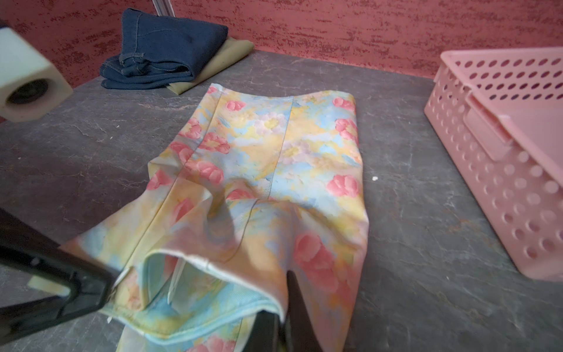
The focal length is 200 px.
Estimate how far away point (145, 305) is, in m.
0.11
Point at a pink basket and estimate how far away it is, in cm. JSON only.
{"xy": [493, 110], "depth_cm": 18.3}
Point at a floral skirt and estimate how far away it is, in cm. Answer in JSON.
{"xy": [284, 157], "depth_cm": 25.4}
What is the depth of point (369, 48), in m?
0.43
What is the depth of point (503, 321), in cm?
15.6
